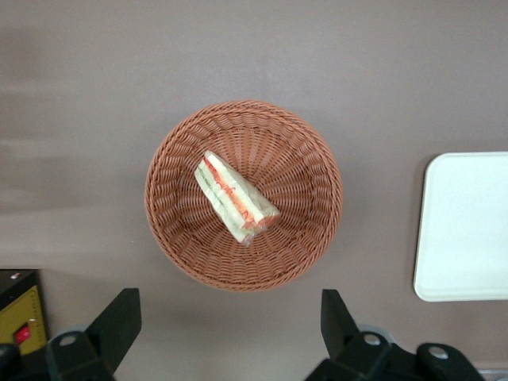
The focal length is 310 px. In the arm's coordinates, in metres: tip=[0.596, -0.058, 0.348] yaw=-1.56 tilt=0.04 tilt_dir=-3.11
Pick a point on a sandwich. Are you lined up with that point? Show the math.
Sandwich: at (235, 197)
Going straight down, the gripper lands at: (245, 197)
Error right in the image ~ -0.013 m
Error up in the image ~ -0.002 m
Image right, in the arm's axes = (cos(yaw), sin(yaw)) = (cos(-1.56), sin(-1.56)) = (0.011, -1.000)
Image up, in the arm's axes = (-sin(yaw), cos(yaw)) = (1.000, 0.011)
Move = error right * image right + error up * image up = -0.013 * (0.011, -1.000) + (-0.002) * (1.000, 0.011) = (-0.002, 0.013) m
Goal = tip + move = (0.596, -0.058) + (-0.002, 0.013) = (0.594, -0.045) m
Length of the move = sqrt((-0.002)**2 + 0.013**2) = 0.013 m
Lined up (within 0.02 m)? 0.013 < 0.02, so yes
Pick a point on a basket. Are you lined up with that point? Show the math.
Basket: at (309, 239)
Going straight down, the gripper lands at: (245, 197)
Error right in the image ~ 0.098 m
Error up in the image ~ -0.087 m
Image right, in the arm's axes = (cos(yaw), sin(yaw)) = (cos(-1.56), sin(-1.56)) = (0.011, -1.000)
Image up, in the arm's axes = (-sin(yaw), cos(yaw)) = (1.000, 0.011)
Move = error right * image right + error up * image up = 0.098 * (0.011, -1.000) + (-0.087) * (1.000, 0.011) = (-0.086, -0.099) m
Goal = tip + move = (0.596, -0.058) + (-0.086, -0.099) = (0.510, -0.157) m
Length of the move = sqrt((-0.086)**2 + (-0.099)**2) = 0.131 m
Lined up (within 0.02 m)? 0.131 >= 0.02, so no
